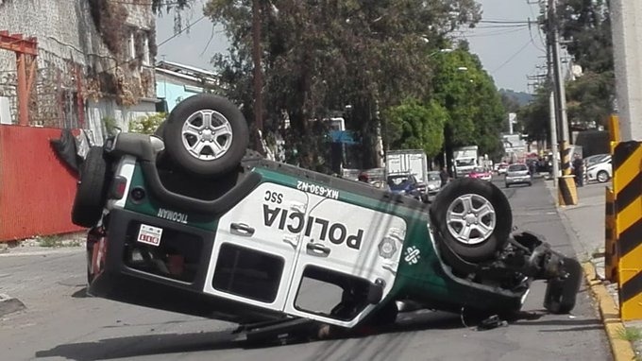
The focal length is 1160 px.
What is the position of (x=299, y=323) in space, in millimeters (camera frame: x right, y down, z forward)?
(-210, 1412, 11484)

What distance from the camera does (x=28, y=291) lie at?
65.7ft

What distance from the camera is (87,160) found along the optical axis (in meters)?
11.0

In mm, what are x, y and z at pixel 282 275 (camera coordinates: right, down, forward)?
(-362, 899, 11023)

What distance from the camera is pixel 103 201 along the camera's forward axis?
35.9ft

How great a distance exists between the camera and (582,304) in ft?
43.8

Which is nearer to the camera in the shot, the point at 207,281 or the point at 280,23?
the point at 207,281

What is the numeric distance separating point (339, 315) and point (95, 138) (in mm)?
31300

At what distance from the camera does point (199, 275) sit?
1091 centimetres

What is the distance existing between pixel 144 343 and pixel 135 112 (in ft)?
117

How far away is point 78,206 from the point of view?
10984 mm

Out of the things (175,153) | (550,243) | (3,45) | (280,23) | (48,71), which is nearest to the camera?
(175,153)

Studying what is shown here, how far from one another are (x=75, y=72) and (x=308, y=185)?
31.7 m

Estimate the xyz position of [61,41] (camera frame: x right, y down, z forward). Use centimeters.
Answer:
(-926, -498, 4156)

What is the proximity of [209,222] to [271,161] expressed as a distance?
3.16 feet

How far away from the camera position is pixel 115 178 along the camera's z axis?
10.8 metres

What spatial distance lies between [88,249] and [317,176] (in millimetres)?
2362

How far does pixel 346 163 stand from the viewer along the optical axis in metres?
61.2

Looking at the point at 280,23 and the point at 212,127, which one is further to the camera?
the point at 280,23

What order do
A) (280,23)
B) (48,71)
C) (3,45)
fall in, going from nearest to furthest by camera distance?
(3,45) → (48,71) → (280,23)

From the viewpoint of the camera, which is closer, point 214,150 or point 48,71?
point 214,150

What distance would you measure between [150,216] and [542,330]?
156 inches

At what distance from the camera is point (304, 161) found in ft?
161
